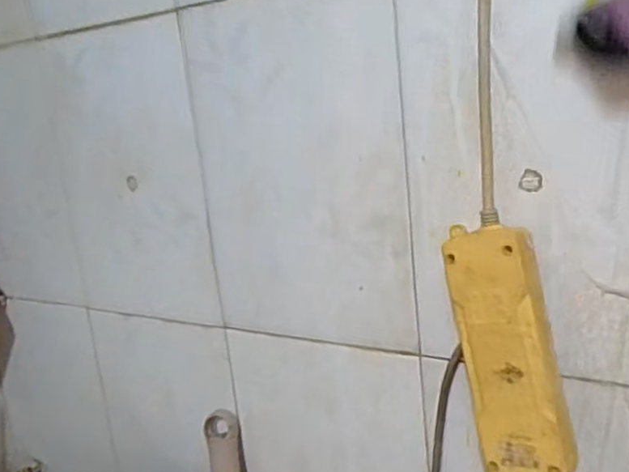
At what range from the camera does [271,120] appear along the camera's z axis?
49.3 centimetres

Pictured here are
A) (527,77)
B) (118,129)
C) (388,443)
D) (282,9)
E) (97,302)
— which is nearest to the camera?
(527,77)

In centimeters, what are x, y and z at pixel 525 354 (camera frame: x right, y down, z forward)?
(13.1, 7.3, 37.8)

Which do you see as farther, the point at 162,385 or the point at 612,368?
the point at 162,385

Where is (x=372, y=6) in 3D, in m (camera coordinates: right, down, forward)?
(0.042, -0.167, 0.423)

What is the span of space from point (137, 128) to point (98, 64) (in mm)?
73

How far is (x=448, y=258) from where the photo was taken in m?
0.406

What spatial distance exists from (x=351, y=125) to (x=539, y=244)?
16.3 centimetres

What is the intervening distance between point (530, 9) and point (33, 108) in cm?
50.0

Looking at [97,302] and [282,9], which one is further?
[97,302]

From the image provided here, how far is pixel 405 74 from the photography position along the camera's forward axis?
425 millimetres

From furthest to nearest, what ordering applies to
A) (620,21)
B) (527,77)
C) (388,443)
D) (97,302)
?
(97,302) > (388,443) > (527,77) > (620,21)

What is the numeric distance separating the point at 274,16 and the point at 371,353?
289 mm

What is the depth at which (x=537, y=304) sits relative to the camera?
383 mm

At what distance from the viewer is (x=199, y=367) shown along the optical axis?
62.8cm

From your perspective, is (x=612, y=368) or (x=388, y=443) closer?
(x=612, y=368)

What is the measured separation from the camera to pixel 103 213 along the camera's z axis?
628 millimetres

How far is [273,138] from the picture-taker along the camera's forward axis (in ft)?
1.631

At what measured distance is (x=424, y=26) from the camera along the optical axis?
410mm

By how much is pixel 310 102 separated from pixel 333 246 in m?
0.120

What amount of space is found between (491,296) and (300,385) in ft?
0.762

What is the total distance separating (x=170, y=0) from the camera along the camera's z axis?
50.2 cm

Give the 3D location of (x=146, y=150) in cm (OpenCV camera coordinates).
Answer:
(-16.5, -8.5, 57.5)
